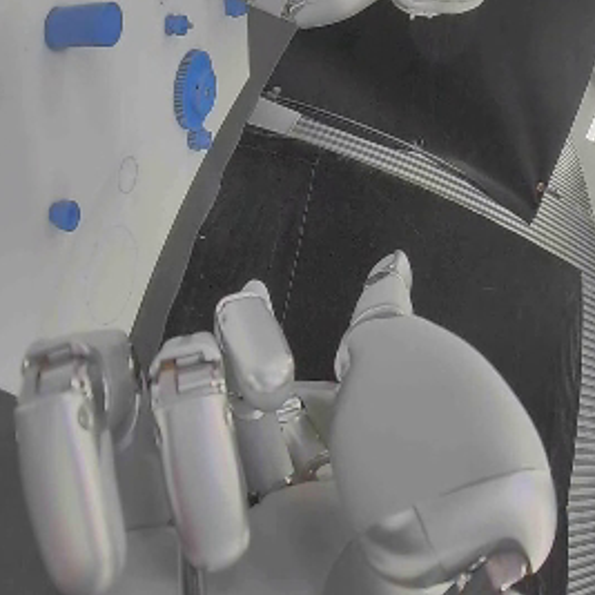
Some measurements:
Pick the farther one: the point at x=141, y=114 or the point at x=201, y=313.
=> The point at x=201, y=313
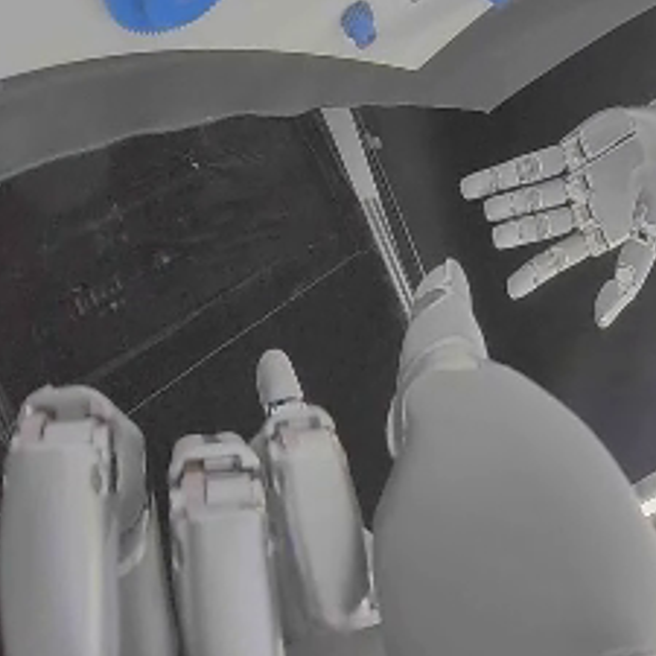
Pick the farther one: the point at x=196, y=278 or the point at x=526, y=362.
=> The point at x=526, y=362
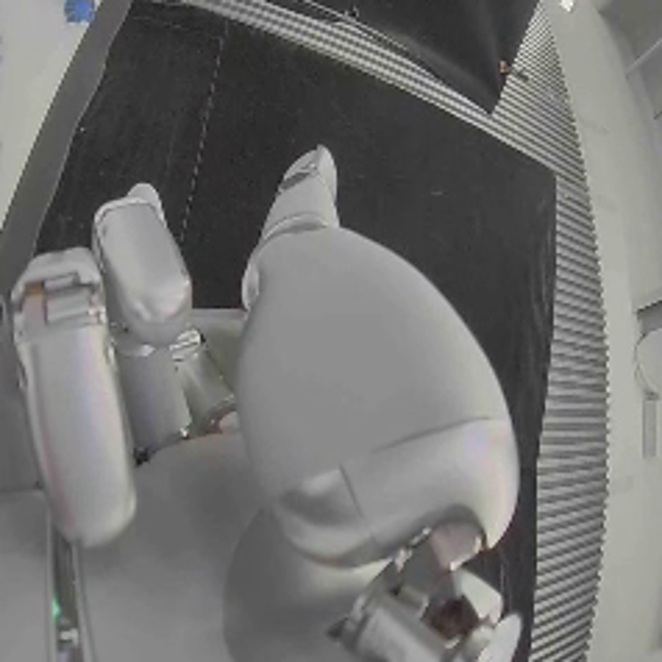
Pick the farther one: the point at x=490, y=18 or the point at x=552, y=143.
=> The point at x=552, y=143
